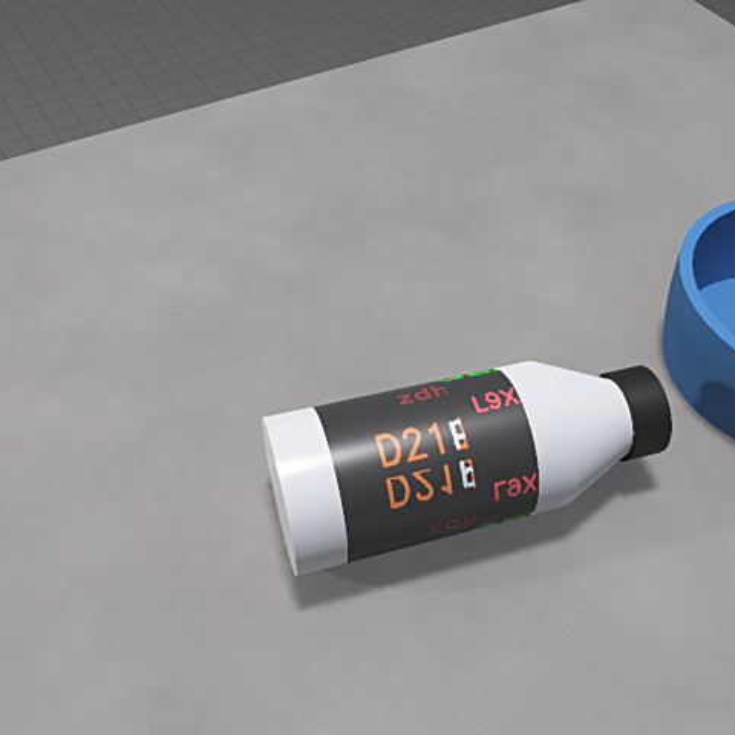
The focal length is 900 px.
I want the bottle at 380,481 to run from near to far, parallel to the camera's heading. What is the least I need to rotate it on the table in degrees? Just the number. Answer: 75
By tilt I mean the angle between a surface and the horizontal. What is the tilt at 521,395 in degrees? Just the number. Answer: 2
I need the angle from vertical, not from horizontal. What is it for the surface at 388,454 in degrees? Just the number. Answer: 68
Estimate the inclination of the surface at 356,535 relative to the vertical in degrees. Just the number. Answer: 15
